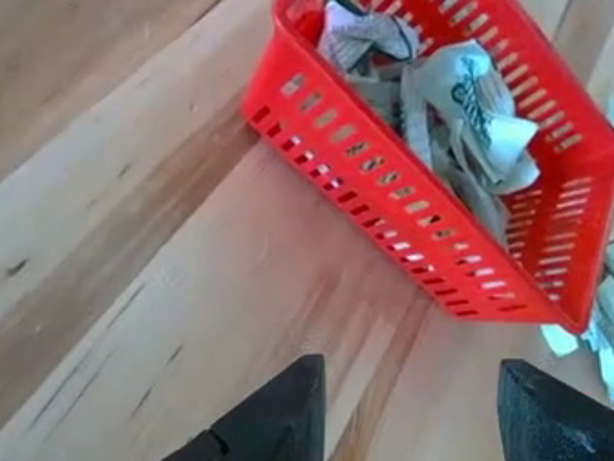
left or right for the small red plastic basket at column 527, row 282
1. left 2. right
2
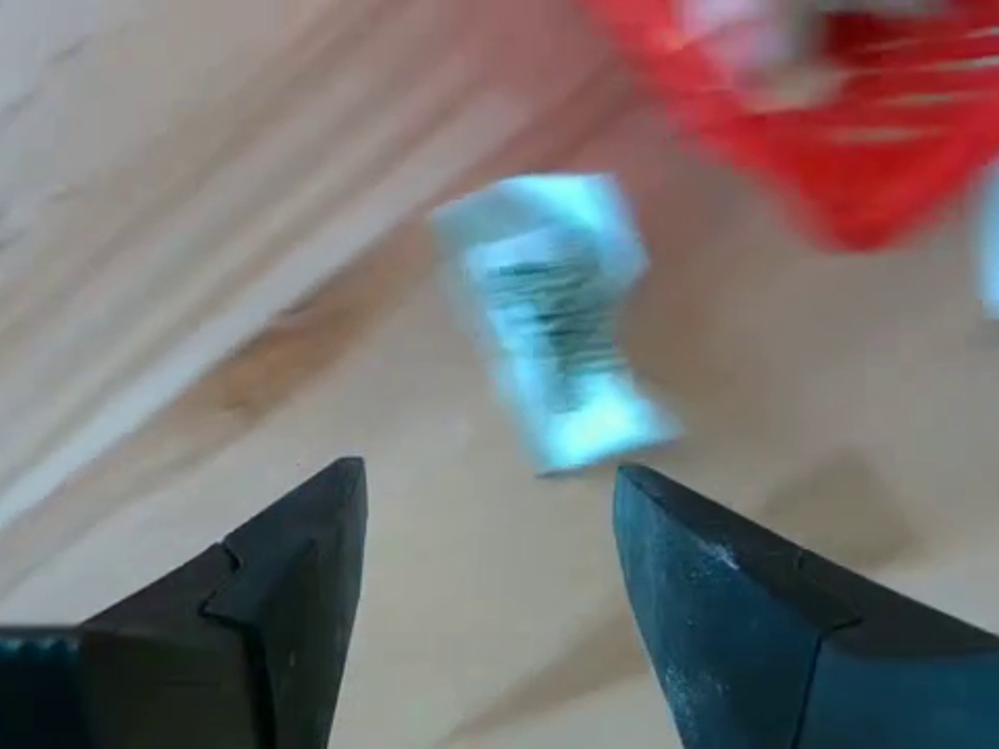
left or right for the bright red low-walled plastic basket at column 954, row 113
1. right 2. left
1
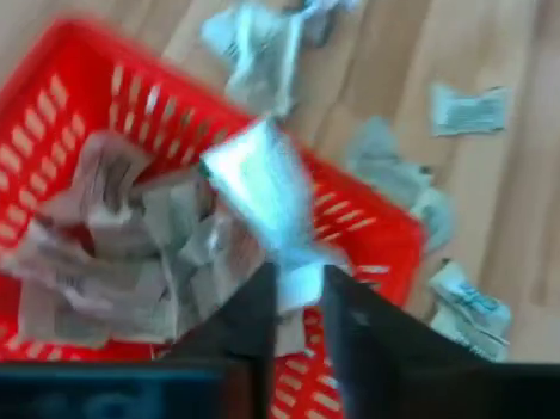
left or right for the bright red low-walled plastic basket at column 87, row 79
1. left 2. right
1
